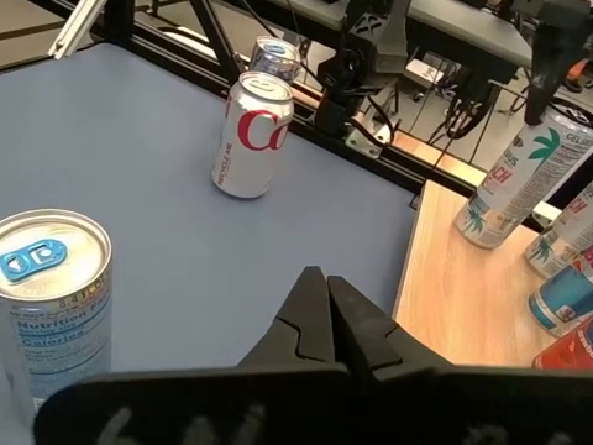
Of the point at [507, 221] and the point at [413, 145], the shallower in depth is the point at [507, 221].
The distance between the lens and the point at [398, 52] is 51.5 cm.
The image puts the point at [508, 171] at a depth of 39.7 cm.
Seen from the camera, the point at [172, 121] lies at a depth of 51.3 cm.
